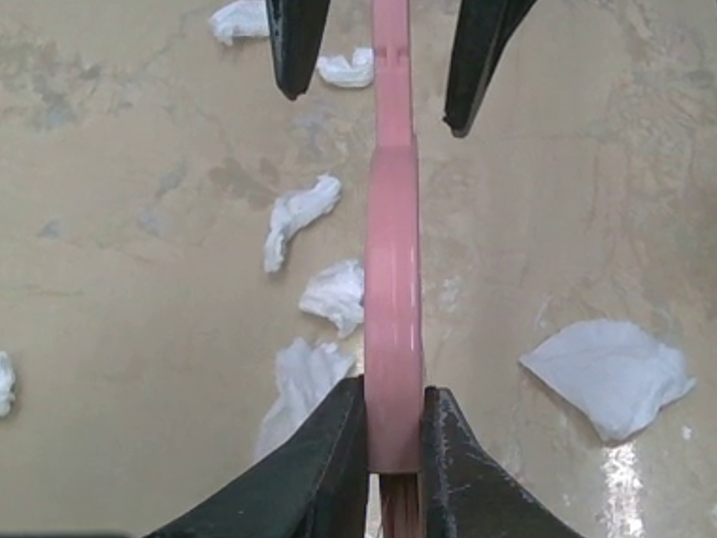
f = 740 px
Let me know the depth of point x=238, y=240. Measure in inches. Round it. From where the picture was taken, point x=238, y=240 is about 21 in away.
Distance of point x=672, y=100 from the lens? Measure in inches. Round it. In camera coordinates, point x=672, y=100 has a depth of 23 in.
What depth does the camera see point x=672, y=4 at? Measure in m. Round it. The depth of point x=672, y=4 is 0.64 m.
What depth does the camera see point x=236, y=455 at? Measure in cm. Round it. Seen from the camera, point x=236, y=455 lies at a depth of 46 cm.
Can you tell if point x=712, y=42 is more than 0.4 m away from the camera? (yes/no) Yes.
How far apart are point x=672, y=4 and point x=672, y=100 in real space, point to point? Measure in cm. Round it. The estimated distance from point x=672, y=100 to point x=672, y=4 is 12 cm.
